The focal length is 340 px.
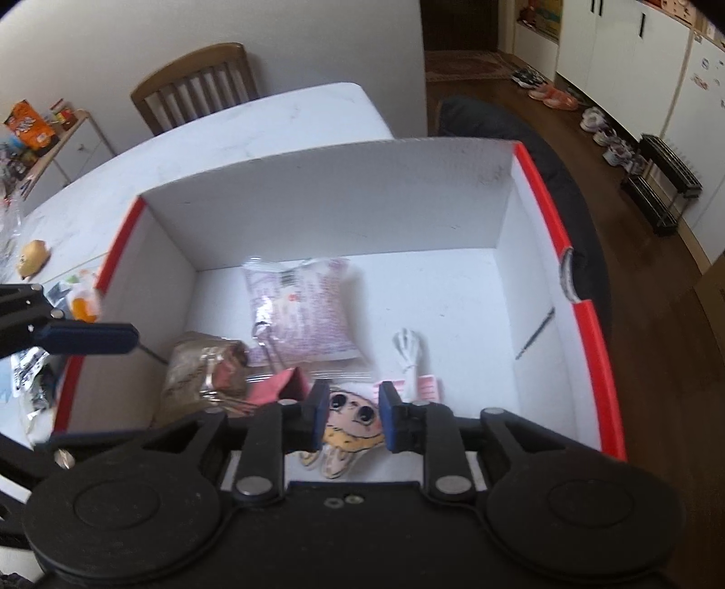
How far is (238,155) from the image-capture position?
401 millimetres

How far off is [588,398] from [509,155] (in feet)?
0.50

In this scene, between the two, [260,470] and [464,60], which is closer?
[260,470]

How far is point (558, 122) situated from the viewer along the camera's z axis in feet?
5.07

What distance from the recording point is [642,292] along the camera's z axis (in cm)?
96.4

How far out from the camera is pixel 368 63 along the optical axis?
96.7 centimetres

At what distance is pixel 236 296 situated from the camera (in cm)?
28.1

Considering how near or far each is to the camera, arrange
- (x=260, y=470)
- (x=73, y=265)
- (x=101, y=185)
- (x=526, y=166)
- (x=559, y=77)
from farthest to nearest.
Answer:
(x=559, y=77) > (x=101, y=185) > (x=73, y=265) > (x=526, y=166) > (x=260, y=470)

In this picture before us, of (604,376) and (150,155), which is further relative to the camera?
(150,155)

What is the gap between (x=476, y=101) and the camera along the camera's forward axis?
0.34m

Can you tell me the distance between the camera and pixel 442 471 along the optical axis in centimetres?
6.1

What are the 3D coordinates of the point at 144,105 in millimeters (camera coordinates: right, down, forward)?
(-757, -731, 864)

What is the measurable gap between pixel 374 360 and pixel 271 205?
134 millimetres

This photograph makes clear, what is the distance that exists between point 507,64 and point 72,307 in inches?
118.24

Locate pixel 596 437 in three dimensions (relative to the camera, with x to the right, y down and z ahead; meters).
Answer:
(0.095, 0.051, 0.102)

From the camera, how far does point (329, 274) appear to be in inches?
9.06

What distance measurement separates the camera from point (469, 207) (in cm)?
22.8

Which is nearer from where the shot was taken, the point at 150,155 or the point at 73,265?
the point at 73,265

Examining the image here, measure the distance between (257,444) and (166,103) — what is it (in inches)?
52.62

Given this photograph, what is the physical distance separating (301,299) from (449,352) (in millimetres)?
108

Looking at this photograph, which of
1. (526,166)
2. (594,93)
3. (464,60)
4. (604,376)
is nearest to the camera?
(604,376)

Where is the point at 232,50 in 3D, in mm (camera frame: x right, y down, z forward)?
(-397, -829, 789)

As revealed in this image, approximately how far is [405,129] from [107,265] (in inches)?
52.33
